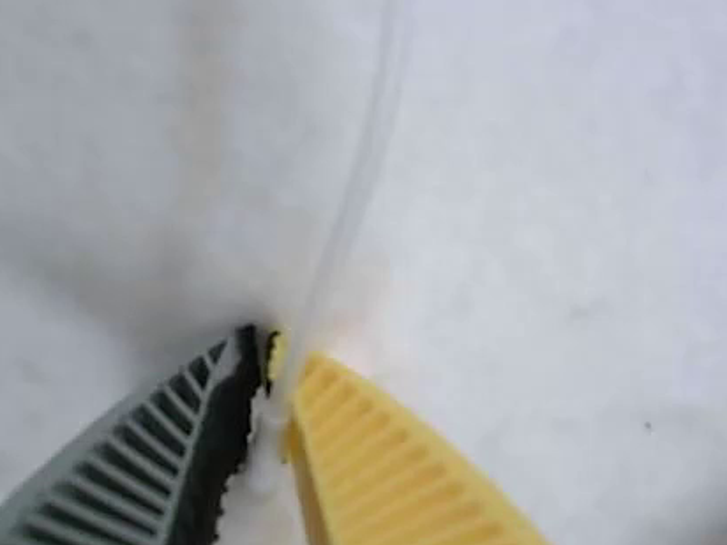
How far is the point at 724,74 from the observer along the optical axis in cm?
9.9

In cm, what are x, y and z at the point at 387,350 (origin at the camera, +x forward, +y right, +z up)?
(12.0, 0.3, -1.2)

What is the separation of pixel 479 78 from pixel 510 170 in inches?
0.53

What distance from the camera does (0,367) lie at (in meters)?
0.118

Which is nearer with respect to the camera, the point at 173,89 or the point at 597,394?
the point at 173,89

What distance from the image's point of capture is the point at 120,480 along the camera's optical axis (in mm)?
91

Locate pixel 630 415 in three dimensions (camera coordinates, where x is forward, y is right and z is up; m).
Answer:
(0.128, 0.041, -0.022)

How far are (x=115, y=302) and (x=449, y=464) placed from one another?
5.2 centimetres

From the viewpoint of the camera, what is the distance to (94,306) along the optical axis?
0.113 metres

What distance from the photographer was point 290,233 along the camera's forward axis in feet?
0.355

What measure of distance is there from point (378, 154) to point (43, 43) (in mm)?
43

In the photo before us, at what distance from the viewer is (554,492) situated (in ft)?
0.449

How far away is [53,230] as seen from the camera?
106 mm

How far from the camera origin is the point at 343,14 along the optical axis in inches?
3.62

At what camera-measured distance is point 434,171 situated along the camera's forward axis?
0.104 m

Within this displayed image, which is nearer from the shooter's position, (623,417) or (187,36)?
(187,36)

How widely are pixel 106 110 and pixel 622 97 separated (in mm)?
64

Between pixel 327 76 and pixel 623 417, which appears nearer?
pixel 327 76

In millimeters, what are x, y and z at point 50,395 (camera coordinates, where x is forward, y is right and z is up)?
(122, -48, -19)

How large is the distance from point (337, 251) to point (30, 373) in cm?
5.1
